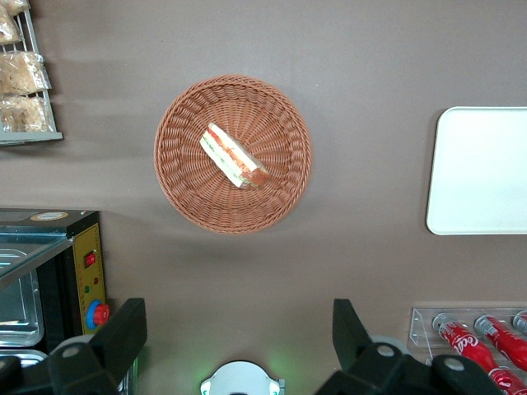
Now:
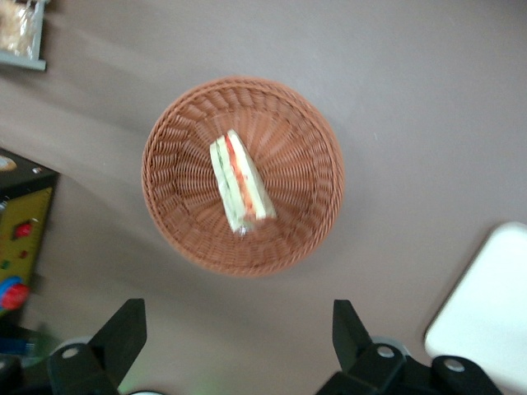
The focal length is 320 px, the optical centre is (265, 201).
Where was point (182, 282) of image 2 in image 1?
[221, 259]
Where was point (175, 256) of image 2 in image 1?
[208, 239]
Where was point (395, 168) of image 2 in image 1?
[342, 102]
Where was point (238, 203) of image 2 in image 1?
[234, 167]
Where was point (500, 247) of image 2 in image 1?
[449, 128]
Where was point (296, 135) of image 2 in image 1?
[258, 108]
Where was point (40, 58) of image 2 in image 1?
[57, 131]
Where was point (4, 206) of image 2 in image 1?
[73, 240]
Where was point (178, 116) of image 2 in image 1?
[168, 128]
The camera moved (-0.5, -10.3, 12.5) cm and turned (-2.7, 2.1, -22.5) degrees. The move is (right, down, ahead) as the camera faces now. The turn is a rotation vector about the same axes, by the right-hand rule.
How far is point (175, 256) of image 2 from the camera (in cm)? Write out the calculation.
Match in image 1: (208, 239)
Lens distortion: small
With the camera's turn undone = (208, 239) rotated by (2.7, -2.1, 22.5) degrees = (189, 197)
Disparity in y = 197 − 256 = -59 px
Pixels from centre = 197 − 201 = -4 px
Depth = (focal length × move down − pixels from centre × move ahead) / disparity = (320 × (-10.3) − (-4) × 12.5) / (-59) = (-3296 − (-50)) / (-59) = -3246 / (-59) = 55.0 cm
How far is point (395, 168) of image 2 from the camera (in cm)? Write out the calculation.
Match in image 1: (342, 102)
Lens distortion: small
With the camera's turn undone = (342, 102) rotated by (2.7, -2.1, 22.5) degrees = (366, 122)
Disparity in y = 122 − 168 = -46 px
Pixels from centre = 122 − 201 = -79 px
Depth = (focal length × move down − pixels from centre × move ahead) / disparity = (320 × (-10.3) − (-79) × 12.5) / (-46) = (-3296 − (-987.5)) / (-46) = -2308.5 / (-46) = 50.2 cm
